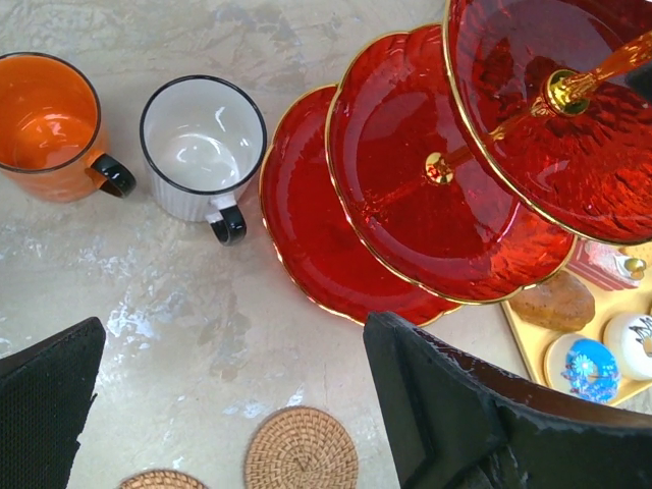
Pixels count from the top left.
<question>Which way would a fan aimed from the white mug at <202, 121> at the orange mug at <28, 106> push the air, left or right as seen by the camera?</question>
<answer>left</answer>
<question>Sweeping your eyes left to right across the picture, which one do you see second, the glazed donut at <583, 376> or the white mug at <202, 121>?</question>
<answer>the glazed donut</answer>
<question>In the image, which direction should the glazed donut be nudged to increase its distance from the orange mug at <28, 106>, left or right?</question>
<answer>right</answer>
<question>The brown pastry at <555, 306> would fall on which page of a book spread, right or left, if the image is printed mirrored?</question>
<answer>left</answer>
